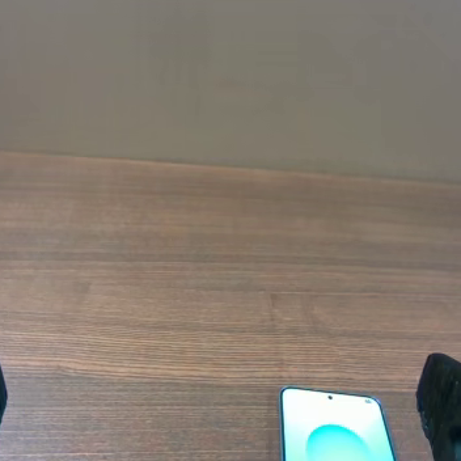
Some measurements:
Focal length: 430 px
How far past the fingertips, in the pointing direction, is the phone at (334,423)?
1) 72 millimetres
2) 116 millimetres
3) 188 millimetres
4) 45 millimetres
=> 2
how much to move the arm left or right and up or down so it lines up with the phone at (334,423)
1) left: 78 millimetres, down: 160 millimetres
2) right: 78 millimetres, up: 160 millimetres
3) right: 78 millimetres, down: 160 millimetres
4) left: 78 millimetres, up: 160 millimetres
=> 3
